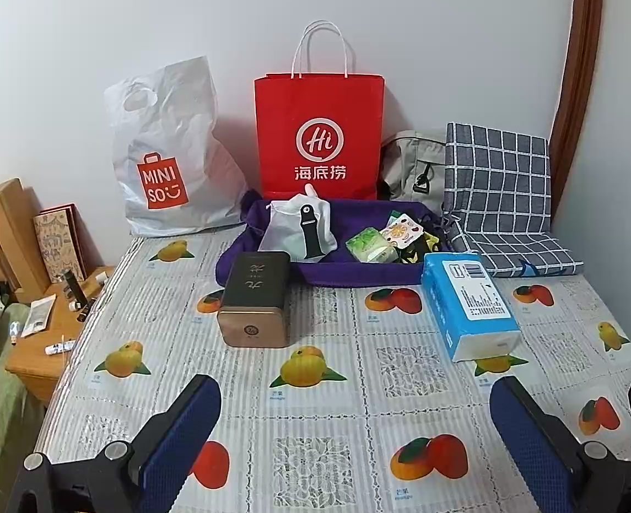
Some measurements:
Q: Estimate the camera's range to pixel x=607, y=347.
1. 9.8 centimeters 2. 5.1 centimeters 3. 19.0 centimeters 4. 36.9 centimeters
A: 4. 36.9 centimeters
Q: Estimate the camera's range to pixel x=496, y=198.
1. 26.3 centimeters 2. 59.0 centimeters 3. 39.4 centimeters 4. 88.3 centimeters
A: 2. 59.0 centimeters
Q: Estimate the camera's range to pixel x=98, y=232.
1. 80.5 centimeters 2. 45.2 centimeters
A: 1. 80.5 centimeters
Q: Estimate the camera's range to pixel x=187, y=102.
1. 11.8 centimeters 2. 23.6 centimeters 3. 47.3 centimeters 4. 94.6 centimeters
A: 3. 47.3 centimeters
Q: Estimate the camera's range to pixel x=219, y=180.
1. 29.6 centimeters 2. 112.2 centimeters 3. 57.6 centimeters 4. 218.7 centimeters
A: 3. 57.6 centimeters
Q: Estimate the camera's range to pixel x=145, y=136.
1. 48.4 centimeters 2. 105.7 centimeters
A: 1. 48.4 centimeters
